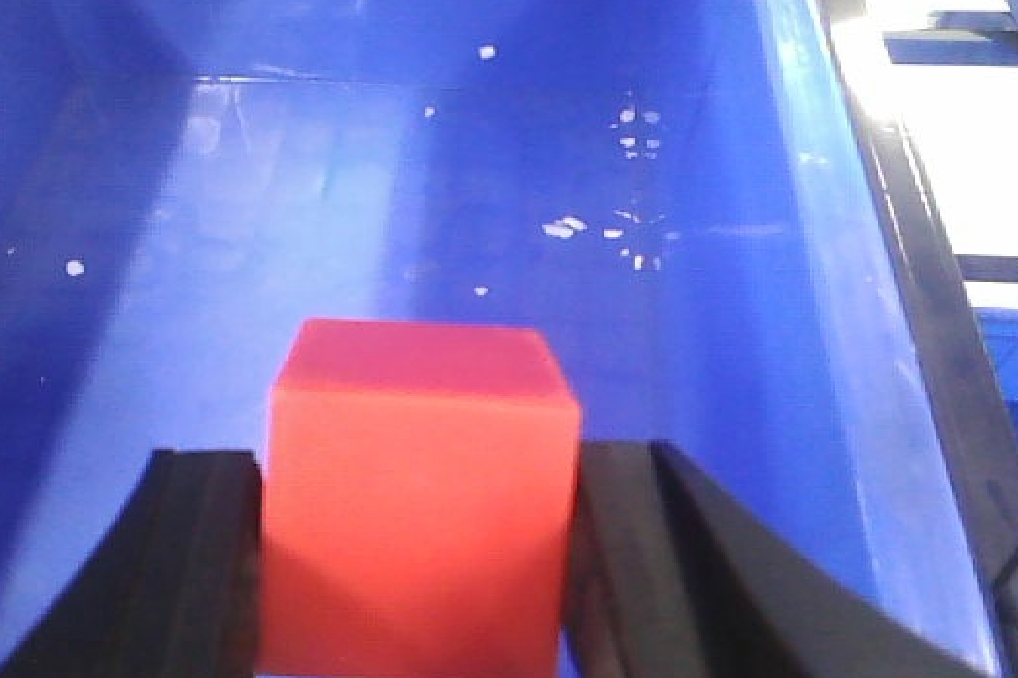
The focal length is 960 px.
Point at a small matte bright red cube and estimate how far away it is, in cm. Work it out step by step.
Location: (420, 498)
Edge pixels: (263, 494), (569, 513)
Apparent span = sqrt((569 - 263)**2 + (513 - 494)**2) = 307 px
Real span ~ 3.3 cm
Distance = focal length * real span / apparent span = 960 * 3.3 / 307 = 10.3 cm
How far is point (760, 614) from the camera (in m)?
0.076
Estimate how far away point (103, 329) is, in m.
0.430
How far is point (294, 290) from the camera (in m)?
0.441
